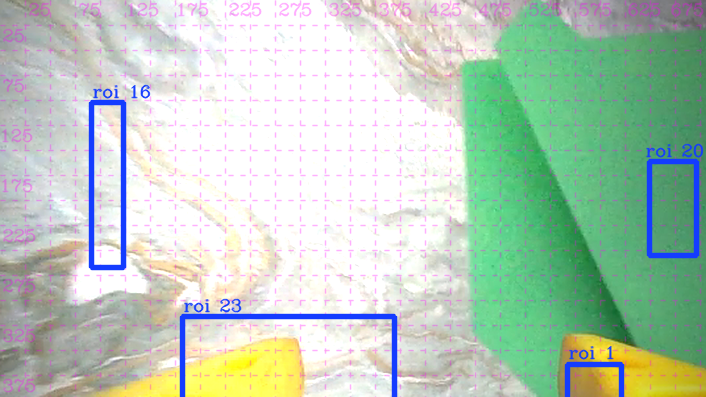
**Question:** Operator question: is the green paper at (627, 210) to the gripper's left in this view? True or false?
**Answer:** false

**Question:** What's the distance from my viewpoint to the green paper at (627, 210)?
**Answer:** 15.8 centimetres

